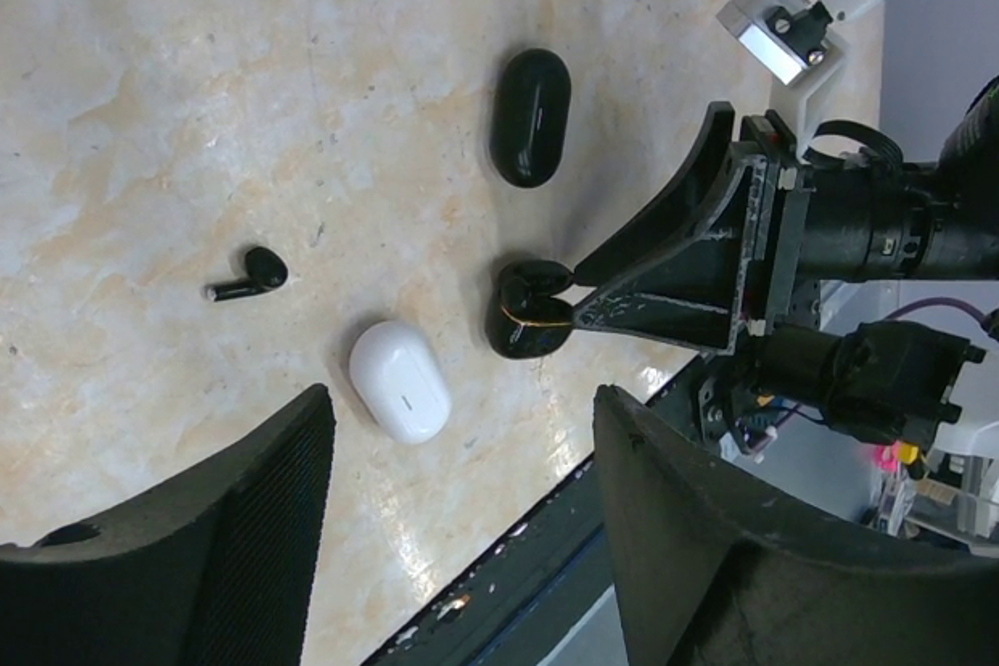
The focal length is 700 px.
Q: Can I get the width of the charging case at [394, 369]? Give it in mm.
A: 38
Q: Give me the direct distance from the charging case at [394, 369] to the likely slippery earbud at [266, 269]. Give it in mm.
A: 74
